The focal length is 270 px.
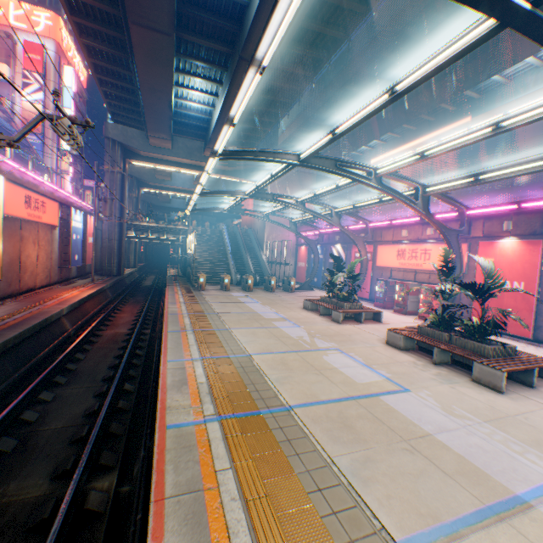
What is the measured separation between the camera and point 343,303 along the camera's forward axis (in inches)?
564

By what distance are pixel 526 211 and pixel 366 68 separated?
12910 millimetres

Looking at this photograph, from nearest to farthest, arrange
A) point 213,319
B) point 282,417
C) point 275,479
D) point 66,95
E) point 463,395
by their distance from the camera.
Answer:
point 275,479 < point 282,417 < point 463,395 < point 213,319 < point 66,95

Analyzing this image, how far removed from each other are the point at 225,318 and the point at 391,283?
473 inches

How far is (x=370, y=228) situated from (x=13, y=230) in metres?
21.5

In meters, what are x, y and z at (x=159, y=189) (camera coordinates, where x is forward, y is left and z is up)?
(42.94, 17.78, 12.95)

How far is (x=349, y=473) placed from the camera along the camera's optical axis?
3908mm

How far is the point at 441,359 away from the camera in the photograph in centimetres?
865

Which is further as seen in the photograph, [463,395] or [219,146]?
[219,146]

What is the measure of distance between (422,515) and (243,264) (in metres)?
29.0

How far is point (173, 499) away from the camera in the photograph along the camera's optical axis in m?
3.37

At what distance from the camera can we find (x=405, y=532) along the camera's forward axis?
3.10 meters

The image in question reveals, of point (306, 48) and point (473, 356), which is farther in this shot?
point (306, 48)

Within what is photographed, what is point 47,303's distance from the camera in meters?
13.6

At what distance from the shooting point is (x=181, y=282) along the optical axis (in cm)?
2702

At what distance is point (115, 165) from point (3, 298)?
19.1 m

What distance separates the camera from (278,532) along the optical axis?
3025 millimetres

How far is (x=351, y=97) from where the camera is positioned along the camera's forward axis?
20.7 meters

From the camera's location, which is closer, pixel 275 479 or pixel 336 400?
pixel 275 479

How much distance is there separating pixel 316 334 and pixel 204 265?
20175mm

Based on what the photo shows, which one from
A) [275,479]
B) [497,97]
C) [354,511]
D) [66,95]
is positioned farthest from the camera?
[66,95]

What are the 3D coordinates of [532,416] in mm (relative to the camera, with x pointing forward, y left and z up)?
(5855, -5627, -3120)

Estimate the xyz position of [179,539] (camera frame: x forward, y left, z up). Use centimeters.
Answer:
(290, 98, -286)
